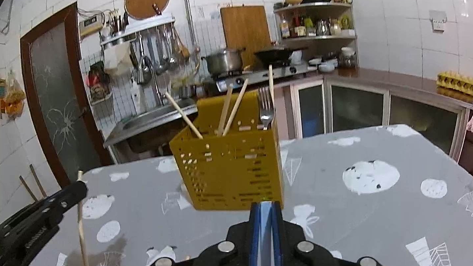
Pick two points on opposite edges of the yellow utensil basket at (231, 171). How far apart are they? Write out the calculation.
Actual size ≈ 18.6 cm
Opposite edges: (218, 96), (232, 209)
Size in pixels = sqrt((232 - 218)^2 + (209 - 96)^2) = 114 px
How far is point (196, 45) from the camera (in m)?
1.371
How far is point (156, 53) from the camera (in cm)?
123.9
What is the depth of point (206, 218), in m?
0.311
